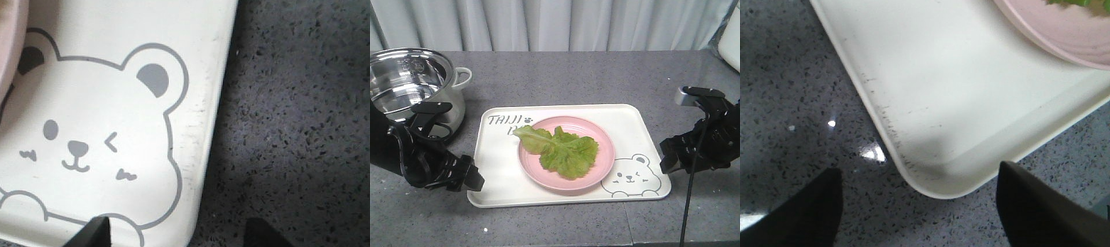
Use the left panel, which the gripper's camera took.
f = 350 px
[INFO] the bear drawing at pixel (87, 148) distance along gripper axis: 6.9 cm.
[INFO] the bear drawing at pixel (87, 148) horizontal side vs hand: Left.
